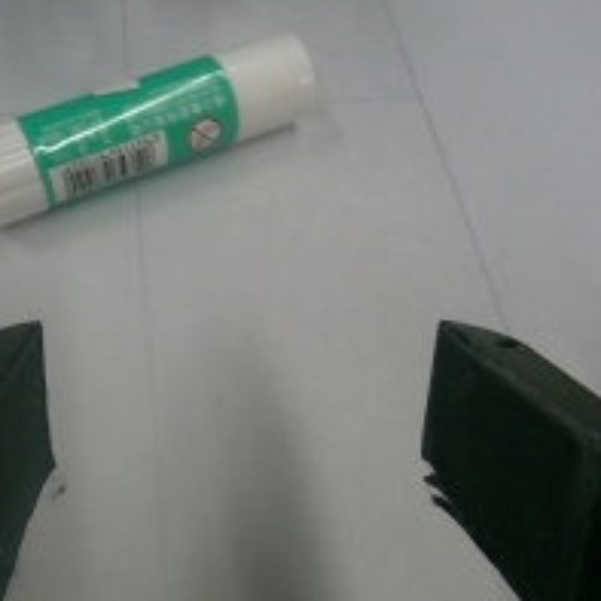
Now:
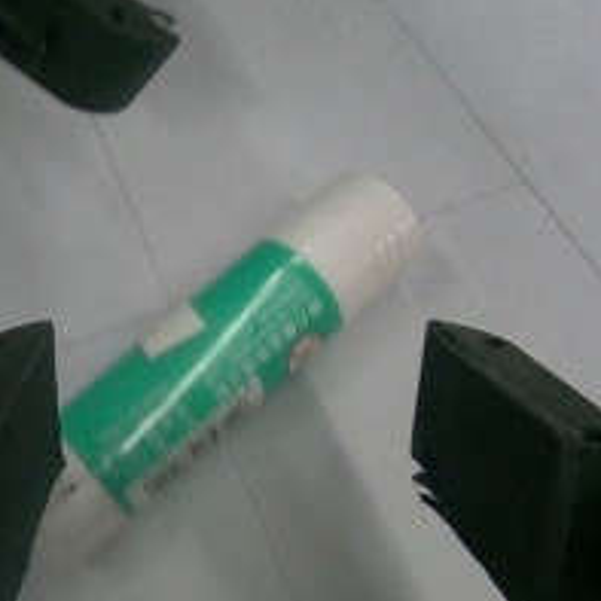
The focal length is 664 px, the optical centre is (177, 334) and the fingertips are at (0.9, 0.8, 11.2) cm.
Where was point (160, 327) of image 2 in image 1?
[112, 86]
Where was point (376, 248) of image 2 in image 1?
[279, 87]
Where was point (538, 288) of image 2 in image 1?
[397, 162]
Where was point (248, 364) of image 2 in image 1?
[160, 119]
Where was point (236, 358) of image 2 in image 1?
[152, 112]
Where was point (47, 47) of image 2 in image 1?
out of view
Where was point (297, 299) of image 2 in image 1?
[208, 90]
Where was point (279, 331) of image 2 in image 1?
[188, 105]
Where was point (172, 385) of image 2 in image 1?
[104, 118]
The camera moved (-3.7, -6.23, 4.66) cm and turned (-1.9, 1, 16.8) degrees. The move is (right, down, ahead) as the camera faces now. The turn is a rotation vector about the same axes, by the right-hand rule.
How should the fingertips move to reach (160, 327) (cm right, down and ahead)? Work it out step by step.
Same point in image 1: (112, 86)
Lens distortion: small
Corrected for the turn = (112, 86) rotated by (1.9, -1, -16.8) degrees = (26, 92)
Shift in y = 92 - 327 = -235 px
Pixels from centre = 92 - 334 = -242 px
Depth = (focal length * move down - pixels from centre * move ahead) / shift = (664 * (-6.23) - (-242) * 4.66) / (-235) = (-4136.72 - (-1127.72)) / (-235) = -3009 / (-235) = 12.8 cm
Right of the camera = (x - centre x) * depth / focal length = (160 - 177) * 12.8 / 664 = -0.3 cm
Down from the camera = (y - centre y) * depth / focal length = (327 - 334) * 12.8 / 664 = -0.1 cm
Offset = (right, down, depth) - fingertips = (-0.3, -0.1, 12.8) - (0.9, 0.8, 11.2) = (-1.2, -0.9, 1.6) cm
Between the fingers? no
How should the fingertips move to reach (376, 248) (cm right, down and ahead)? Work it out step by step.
Same point in image 1: (279, 87)
Lens distortion: small
Corrected for the turn = (279, 87) rotated by (1.9, -1, -16.8) degrees = (189, 45)
Shift in y = 45 - 248 = -203 px
Pixels from centre = 45 - 334 = -289 px
Depth = (focal length * move down - pixels from centre * move ahead) / shift = (664 * (-6.23) - (-289) * 4.66) / (-203) = (-4136.72 - (-1346.74)) / (-203) = -2789.98 / (-203) = 13.7 cm
Right of the camera = (x - centre x) * depth / focal length = (376 - 177) * 13.7 / 664 = 4.1 cm
Down from the camera = (y - centre y) * depth / focal length = (248 - 334) * 13.7 / 664 = -1.8 cm
Offset = (right, down, depth) - fingertips = (4.1, -1.8, 13.7) - (0.9, 0.8, 11.2) = (3.2, -2.6, 2.5) cm
Between the fingers? no
